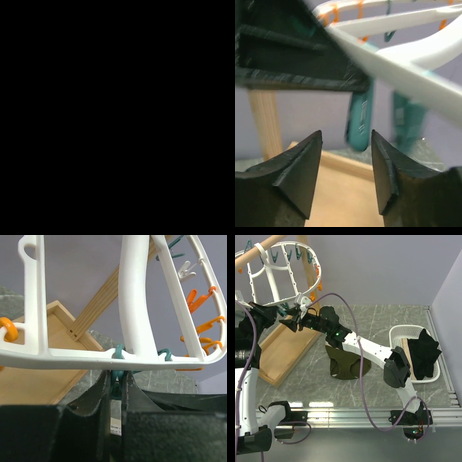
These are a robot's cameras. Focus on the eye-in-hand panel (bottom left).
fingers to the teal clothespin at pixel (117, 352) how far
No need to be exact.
~3 centimetres.

